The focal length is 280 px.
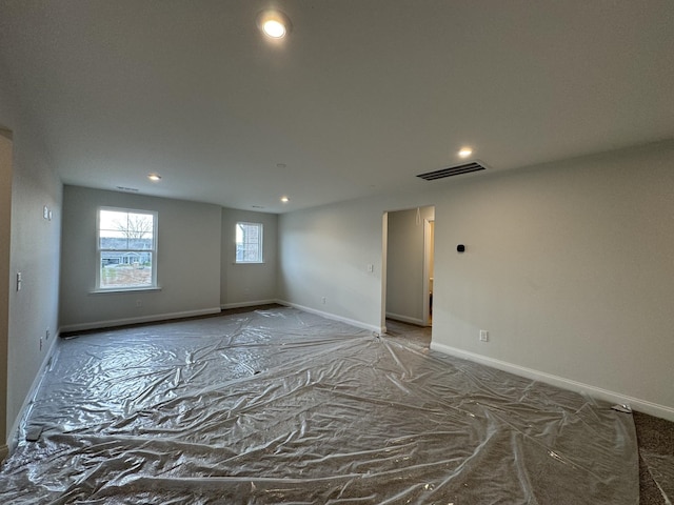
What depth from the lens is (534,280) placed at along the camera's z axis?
10.4ft

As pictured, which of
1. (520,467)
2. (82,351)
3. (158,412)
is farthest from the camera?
(82,351)

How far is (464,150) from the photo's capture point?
9.10 feet

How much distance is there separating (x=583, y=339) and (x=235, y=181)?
15.4ft

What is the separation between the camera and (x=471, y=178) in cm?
367

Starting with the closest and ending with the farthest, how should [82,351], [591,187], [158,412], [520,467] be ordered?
[520,467]
[158,412]
[591,187]
[82,351]

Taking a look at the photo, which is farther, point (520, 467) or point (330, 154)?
point (330, 154)

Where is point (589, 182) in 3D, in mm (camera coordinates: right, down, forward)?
(2579, -716, 2814)

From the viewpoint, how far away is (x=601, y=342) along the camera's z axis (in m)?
2.74

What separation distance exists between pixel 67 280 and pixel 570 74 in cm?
677

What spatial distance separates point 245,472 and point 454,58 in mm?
2742

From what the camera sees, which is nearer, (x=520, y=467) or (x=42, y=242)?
(x=520, y=467)

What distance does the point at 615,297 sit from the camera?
267 cm

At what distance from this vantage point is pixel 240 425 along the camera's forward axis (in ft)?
7.23

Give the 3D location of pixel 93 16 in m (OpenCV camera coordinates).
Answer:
(-1.13, -1.10, 1.28)

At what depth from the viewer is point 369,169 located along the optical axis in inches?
137

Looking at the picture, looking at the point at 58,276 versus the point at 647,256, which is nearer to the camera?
the point at 647,256

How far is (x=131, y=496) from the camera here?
1.55m

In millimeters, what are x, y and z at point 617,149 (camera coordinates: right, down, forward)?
(2705, -990, 2652)

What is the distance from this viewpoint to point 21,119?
6.88 ft

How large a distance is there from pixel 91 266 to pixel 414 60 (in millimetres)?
5891

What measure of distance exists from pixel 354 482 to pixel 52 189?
179 inches

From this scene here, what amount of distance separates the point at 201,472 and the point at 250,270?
18.3ft
